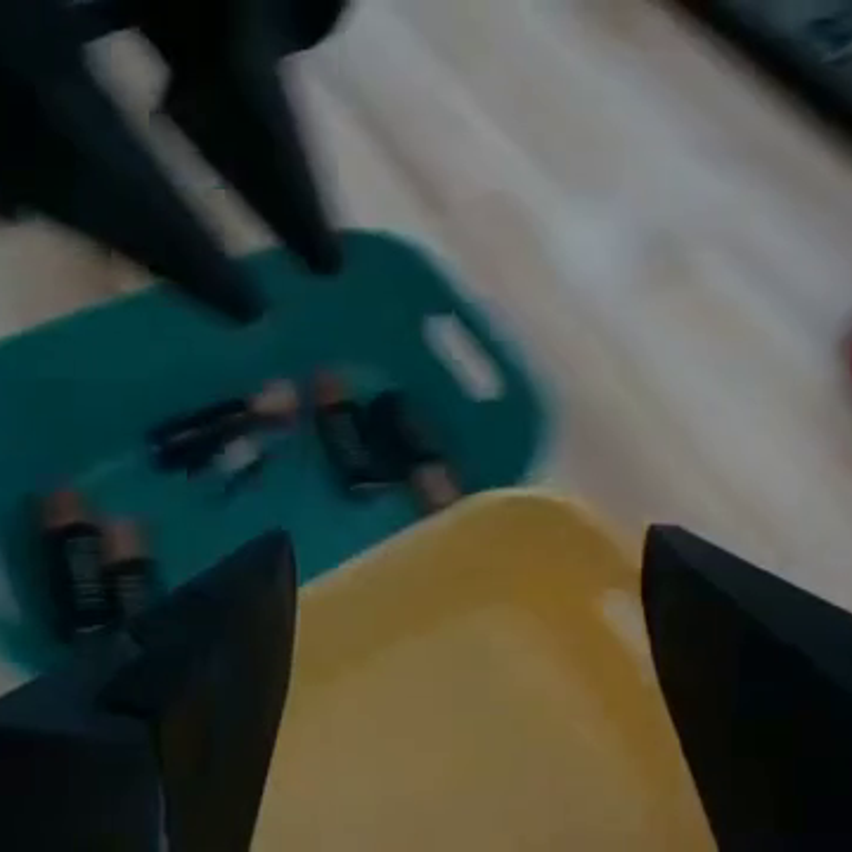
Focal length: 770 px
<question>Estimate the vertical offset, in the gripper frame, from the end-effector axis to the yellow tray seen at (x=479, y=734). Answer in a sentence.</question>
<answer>The up/down offset of the yellow tray seen at (x=479, y=734) from the tool axis, in gripper coordinates, is 4.0 inches down.</answer>
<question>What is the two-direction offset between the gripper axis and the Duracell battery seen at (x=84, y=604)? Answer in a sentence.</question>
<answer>It's 3.7 inches left and 2.6 inches down in the gripper's frame.</answer>
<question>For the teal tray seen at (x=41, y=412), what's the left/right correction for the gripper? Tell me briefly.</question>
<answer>About 4.3 inches left.</answer>
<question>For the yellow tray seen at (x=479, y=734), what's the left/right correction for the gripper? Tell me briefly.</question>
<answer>About 0.7 inches right.</answer>
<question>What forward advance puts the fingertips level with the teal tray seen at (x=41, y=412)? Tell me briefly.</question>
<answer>Around 4.5 inches forward.</answer>
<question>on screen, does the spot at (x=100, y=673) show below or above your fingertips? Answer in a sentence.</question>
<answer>The spot at (x=100, y=673) appears below the fingertips in the photo.</answer>
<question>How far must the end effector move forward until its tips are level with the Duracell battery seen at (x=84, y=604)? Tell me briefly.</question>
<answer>3.5 inches or so.</answer>
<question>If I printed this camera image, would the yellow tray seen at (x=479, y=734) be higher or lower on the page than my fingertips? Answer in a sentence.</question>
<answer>In the camera image, the yellow tray seen at (x=479, y=734) appears lower than the fingertips.</answer>
